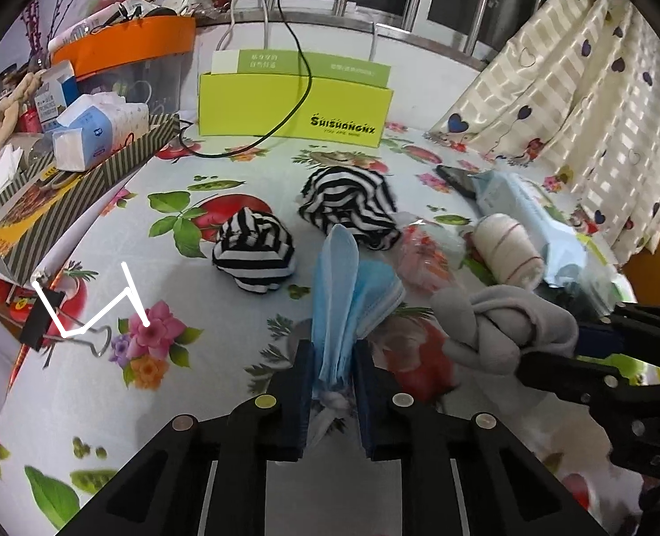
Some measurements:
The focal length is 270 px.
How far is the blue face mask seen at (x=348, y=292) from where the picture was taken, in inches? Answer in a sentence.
Measured from the camera, the blue face mask seen at (x=348, y=292) is 4.7 inches away.
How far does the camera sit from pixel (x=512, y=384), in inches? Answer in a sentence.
The distance from the camera to pixel (x=512, y=384) is 4.5 inches.
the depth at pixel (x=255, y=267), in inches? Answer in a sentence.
In camera coordinates, pixel (x=255, y=267) has a depth of 5.9 inches.
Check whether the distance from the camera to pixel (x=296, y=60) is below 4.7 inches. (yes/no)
no
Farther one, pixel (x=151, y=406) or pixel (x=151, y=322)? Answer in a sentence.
Out of pixel (x=151, y=406) and pixel (x=151, y=322), the one further from the camera is pixel (x=151, y=322).
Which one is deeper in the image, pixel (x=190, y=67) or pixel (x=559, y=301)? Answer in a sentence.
Between pixel (x=559, y=301) and pixel (x=190, y=67), the object deeper in the scene is pixel (x=190, y=67).
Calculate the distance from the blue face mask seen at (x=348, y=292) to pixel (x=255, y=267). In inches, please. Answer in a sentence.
The 3D distance between the blue face mask seen at (x=348, y=292) and pixel (x=255, y=267) comes to 2.4 inches.
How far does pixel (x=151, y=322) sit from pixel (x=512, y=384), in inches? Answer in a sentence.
A string stretched from pixel (x=512, y=384) to pixel (x=151, y=322) would measure 8.2 inches.
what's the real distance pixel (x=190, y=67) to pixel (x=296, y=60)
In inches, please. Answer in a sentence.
Pixel (x=190, y=67) and pixel (x=296, y=60) sit about 12.5 inches from each other.
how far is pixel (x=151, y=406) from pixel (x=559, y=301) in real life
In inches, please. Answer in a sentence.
The estimated distance from pixel (x=151, y=406) to pixel (x=559, y=301) is 12.9 inches.
